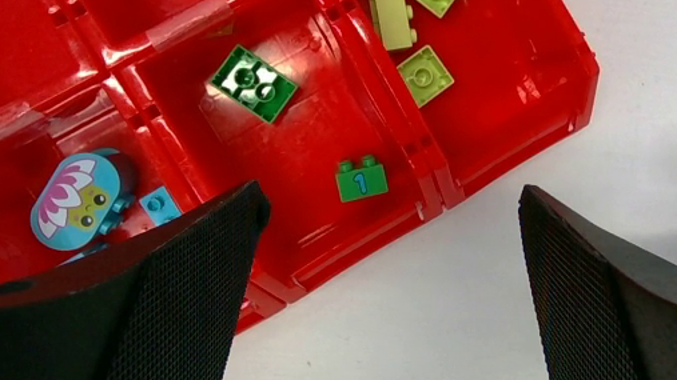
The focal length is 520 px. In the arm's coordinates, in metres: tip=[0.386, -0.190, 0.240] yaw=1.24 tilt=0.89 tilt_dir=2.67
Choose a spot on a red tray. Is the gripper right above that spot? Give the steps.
Red tray: pixel (571, 93)
Spot straight below the gripper: (351, 155)
Gap right in the picture ≈ 0.143 m
Gap up in the picture ≈ 0.043 m
Picture right, in the arm's axes = (cos(yaw), sin(yaw)) = (cos(1.24), sin(1.24)) = (0.325, 0.946)
Picture up, in the arm's axes = (-sin(yaw), cos(yaw)) = (-0.946, 0.325)
Move = gap right * picture right + gap up * picture up = 0.143 * (0.325, 0.946) + 0.043 * (-0.946, 0.325) = (0.006, 0.149) m
Goal = tip + move = (0.386, -0.190) + (0.006, 0.149) = (0.392, -0.041) m
Distance to move = sqrt(0.006^2 + 0.149^2) = 0.149 m
Lined up (within 0.02 m)? 0.149 >= 0.02, so no
